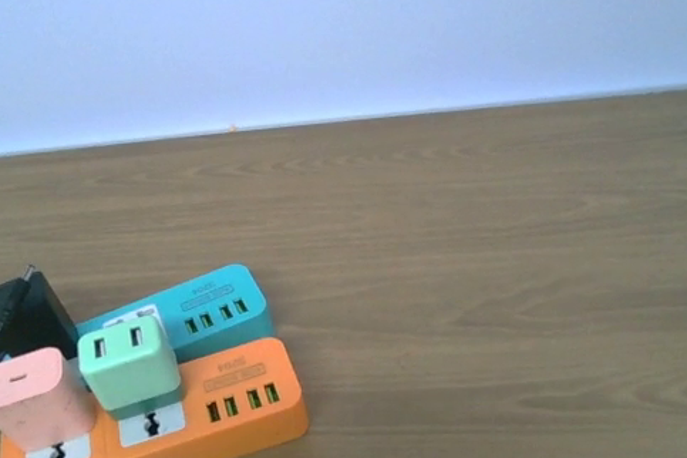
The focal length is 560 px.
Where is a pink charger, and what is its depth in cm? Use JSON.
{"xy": [29, 396], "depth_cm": 25.3}
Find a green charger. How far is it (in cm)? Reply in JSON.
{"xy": [127, 360], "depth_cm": 25.6}
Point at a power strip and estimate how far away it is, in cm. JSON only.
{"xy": [241, 407], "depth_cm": 28.2}
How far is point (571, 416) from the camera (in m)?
0.28
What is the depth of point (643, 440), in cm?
27.1
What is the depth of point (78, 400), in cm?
27.2
